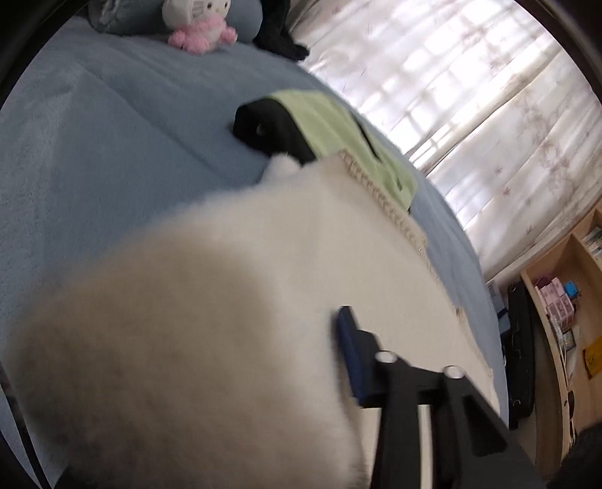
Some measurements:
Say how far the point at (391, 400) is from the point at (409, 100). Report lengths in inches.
51.2 inches.
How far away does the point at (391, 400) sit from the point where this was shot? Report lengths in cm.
5.7 centimetres.
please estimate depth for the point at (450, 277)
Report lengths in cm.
44.8 centimetres.
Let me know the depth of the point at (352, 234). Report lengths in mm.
185 millimetres.
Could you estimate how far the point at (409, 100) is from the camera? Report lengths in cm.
89.7 centimetres.
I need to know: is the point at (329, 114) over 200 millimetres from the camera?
Yes.
